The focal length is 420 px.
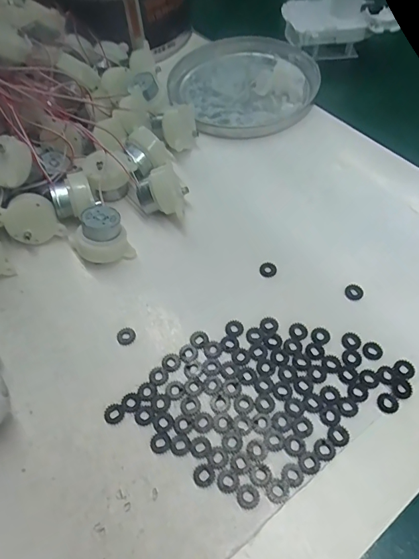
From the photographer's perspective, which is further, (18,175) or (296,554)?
(18,175)

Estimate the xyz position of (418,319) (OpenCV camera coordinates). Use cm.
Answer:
(12.0, 2.3, 24.3)

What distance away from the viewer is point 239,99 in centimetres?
36.7

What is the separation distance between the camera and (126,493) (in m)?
0.202

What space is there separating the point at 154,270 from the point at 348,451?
151 mm

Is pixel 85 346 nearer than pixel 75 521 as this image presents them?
No

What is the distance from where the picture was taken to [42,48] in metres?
0.328

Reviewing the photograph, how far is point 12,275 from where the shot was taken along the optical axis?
0.275 meters

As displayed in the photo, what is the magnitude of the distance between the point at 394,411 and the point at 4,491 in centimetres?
19.7

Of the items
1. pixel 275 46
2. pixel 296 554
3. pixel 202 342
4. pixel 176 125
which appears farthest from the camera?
pixel 275 46

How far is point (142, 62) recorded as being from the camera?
37.0cm

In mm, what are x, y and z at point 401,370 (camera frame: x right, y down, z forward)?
(104, 49, 228)

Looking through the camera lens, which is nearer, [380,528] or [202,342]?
[380,528]

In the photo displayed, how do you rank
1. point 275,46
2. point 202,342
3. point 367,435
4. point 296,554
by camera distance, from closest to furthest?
point 296,554, point 367,435, point 202,342, point 275,46

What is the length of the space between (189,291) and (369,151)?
0.178 metres

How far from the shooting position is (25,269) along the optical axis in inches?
11.04

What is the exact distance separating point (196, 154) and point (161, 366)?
6.93 inches

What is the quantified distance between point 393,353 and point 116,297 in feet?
0.542

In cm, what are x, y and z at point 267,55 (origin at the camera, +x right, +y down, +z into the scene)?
(5.5, -21.3, 40.1)

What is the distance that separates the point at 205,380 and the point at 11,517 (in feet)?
0.362

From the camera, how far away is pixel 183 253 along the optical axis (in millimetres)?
281

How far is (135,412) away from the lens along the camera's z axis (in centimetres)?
22.3

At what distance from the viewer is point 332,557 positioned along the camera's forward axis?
18.4cm
